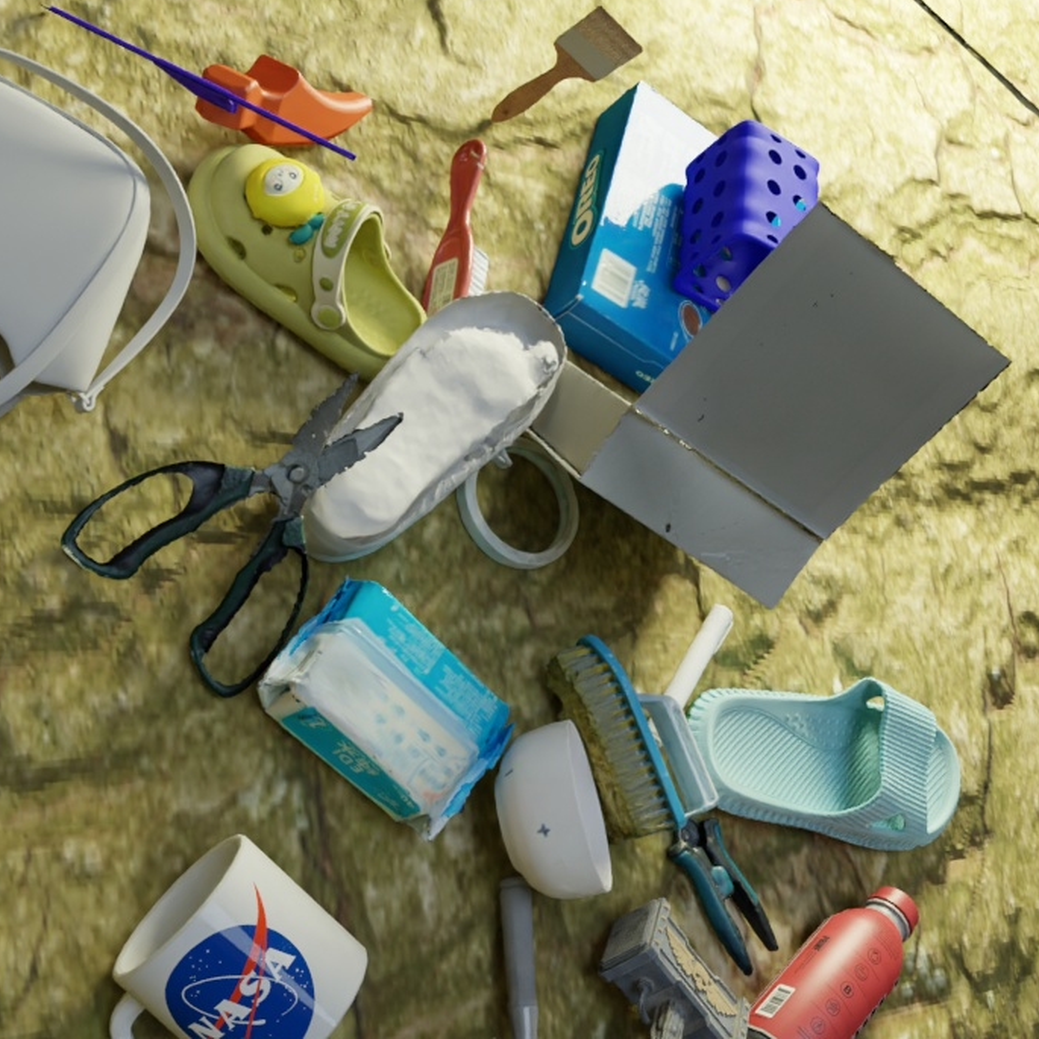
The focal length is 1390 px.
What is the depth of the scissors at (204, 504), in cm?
78.8
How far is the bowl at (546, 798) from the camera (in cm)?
84.1
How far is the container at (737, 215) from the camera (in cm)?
103.8
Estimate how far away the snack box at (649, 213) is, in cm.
109.3
